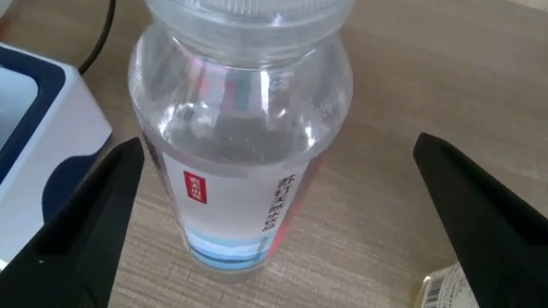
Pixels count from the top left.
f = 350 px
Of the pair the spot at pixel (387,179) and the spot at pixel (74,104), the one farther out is the spot at pixel (387,179).
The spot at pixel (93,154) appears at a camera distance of 23 cm.
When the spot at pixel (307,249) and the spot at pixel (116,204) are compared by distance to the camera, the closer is the spot at pixel (116,204).
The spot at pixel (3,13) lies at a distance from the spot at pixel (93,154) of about 17 cm.
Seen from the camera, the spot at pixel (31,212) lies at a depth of 19 cm.
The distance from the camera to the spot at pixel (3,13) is 28 cm.
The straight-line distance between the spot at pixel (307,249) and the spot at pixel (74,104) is 17 cm.
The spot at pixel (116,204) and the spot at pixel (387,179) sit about 21 cm from each other.
